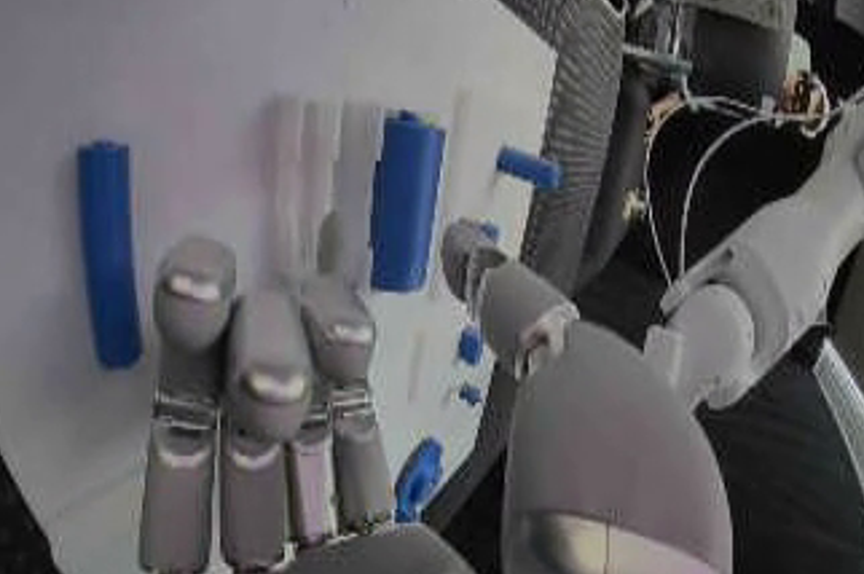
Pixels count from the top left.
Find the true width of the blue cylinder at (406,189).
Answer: About 24 millimetres
